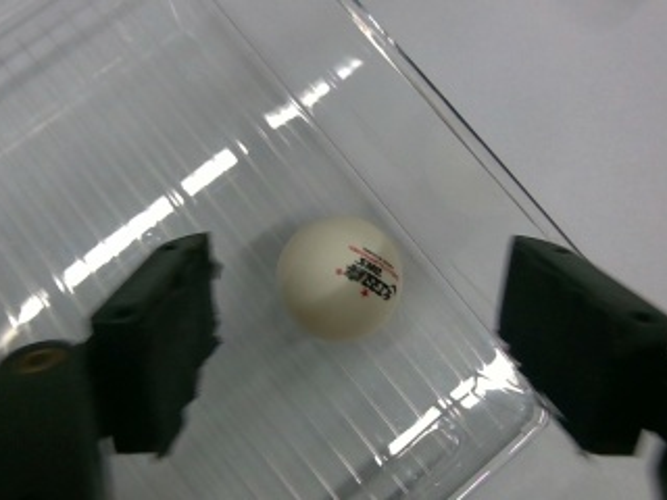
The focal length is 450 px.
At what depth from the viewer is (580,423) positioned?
74mm

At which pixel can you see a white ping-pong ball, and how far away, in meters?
(340,278), 0.126 meters

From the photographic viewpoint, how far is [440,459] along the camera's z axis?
0.548ft

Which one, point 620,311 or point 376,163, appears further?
point 376,163

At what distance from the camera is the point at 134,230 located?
169 mm

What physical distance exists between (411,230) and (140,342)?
0.125 m

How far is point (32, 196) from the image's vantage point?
0.168m

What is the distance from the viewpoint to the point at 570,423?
0.253ft

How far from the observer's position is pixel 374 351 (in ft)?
0.556

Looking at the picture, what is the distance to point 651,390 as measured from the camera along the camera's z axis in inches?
2.73

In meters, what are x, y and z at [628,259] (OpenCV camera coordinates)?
(0.115, 0.004, 0.181)

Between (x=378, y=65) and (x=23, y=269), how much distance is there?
158 mm

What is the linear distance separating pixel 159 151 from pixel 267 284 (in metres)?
0.067

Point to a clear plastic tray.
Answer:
(457, 115)

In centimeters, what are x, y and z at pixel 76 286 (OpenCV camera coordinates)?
(-9.7, 1.4, 16.6)

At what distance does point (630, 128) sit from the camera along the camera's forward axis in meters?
0.186

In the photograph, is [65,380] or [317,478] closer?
[65,380]

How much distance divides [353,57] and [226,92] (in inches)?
2.08
